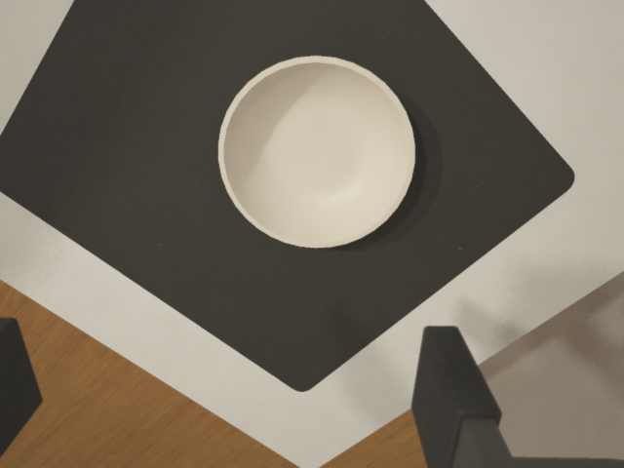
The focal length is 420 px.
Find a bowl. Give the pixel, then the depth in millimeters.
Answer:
[316, 151], 257 millimeters

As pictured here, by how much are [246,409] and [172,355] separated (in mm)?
83

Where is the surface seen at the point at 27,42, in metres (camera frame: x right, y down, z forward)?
(-0.162, -0.109, 0.240)

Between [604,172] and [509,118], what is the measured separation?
7.3 cm

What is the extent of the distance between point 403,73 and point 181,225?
17.2 cm

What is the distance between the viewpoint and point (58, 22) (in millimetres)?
235

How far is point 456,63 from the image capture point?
0.770ft

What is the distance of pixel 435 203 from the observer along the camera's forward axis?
27.3cm

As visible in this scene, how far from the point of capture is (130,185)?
0.906 feet

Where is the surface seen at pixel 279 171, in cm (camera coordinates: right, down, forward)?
(-2.0, -3.9, 26.3)

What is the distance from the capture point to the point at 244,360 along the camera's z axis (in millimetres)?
343

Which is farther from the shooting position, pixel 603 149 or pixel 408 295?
pixel 408 295

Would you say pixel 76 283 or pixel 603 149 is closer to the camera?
pixel 603 149

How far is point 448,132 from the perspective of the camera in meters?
0.25

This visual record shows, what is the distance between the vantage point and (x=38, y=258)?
30.6cm

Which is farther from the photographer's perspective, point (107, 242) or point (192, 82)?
point (107, 242)

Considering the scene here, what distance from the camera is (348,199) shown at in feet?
0.87

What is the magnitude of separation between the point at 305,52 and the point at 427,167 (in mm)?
100
